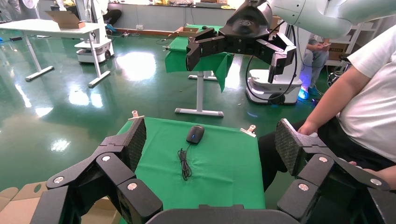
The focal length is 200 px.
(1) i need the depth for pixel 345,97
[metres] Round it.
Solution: I'd estimate 0.66 metres.
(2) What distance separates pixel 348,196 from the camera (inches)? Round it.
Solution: 4 inches from the camera.
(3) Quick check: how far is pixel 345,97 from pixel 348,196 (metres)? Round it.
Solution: I get 0.71 metres.
